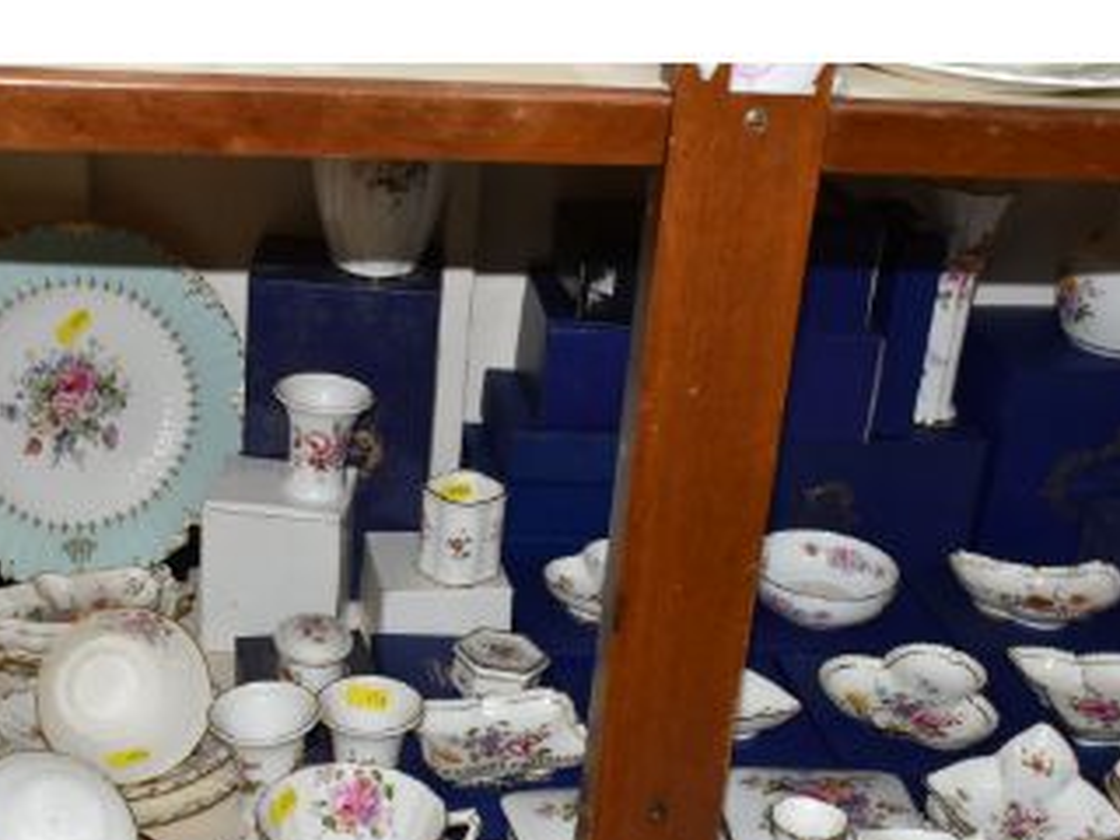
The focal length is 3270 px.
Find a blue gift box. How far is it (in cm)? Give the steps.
Position in the image: (351, 348)
Edges: (281, 239), (418, 523)
Size in the image = sqrt((418 - 281)^2 + (523 - 239)^2) = 315 px
Actual size: about 18.2 cm
Distance from the camera = focal length * actual size / size in the image = 3270 * 18.2 / 315 = 188.9 cm
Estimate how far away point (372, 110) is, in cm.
136.5
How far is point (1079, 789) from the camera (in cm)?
183.7
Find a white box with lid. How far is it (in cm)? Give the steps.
Position in the image: (267, 554)
Edges: (229, 649), (288, 463)
Size in the image = sqrt((288 - 229)^2 + (649 - 463)^2) = 195 px
Actual size: about 11.2 cm
Distance from the camera = focal length * actual size / size in the image = 3270 * 11.2 / 195 = 187.8 cm
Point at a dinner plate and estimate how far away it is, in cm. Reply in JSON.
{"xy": [71, 400], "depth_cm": 191.1}
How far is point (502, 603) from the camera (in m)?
1.892
